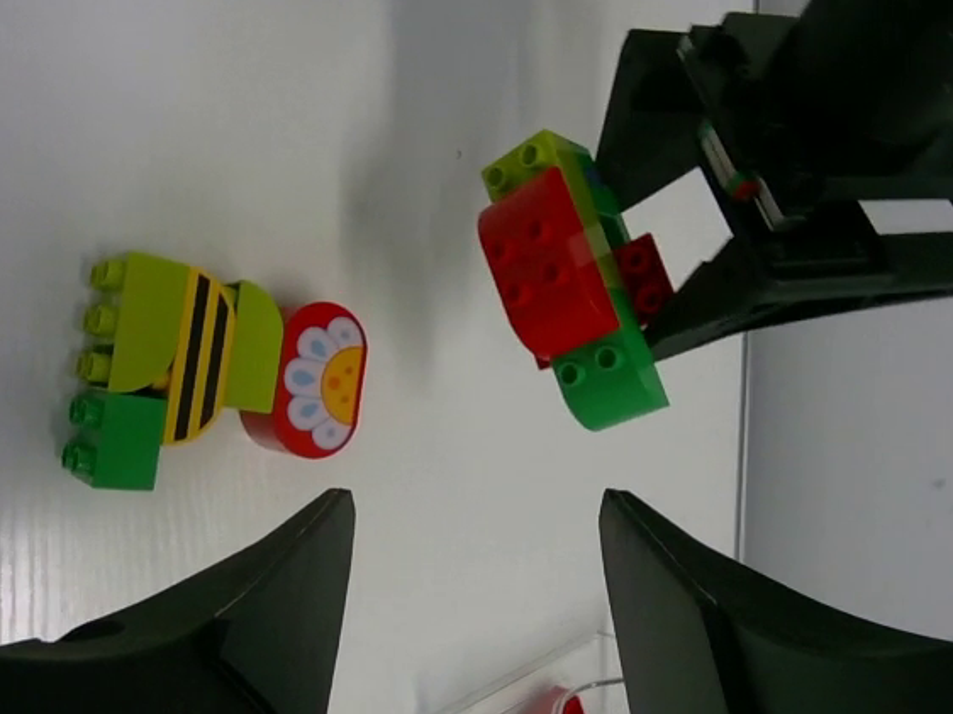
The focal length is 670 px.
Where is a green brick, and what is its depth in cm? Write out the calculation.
Pixel: (111, 453)
Edge pixels: (105, 487), (120, 395)
Apparent size = √((120 − 105)² + (487 − 395)²) = 93 px
Physical size ≈ 3.1 cm
Depth = focal length × physical size / apparent size = 670 × 3.1 / 93 = 22.3 cm
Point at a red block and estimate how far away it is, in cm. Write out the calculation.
Pixel: (540, 258)
Edge pixels: (515, 192), (574, 348)
Apparent size = √((574 − 515)² + (348 − 192)²) = 167 px
Physical size ≈ 5.9 cm
Depth = focal length × physical size / apparent size = 670 × 5.9 / 167 = 23.7 cm
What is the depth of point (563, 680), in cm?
43.4
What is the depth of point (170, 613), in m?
0.082
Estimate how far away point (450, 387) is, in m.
0.354
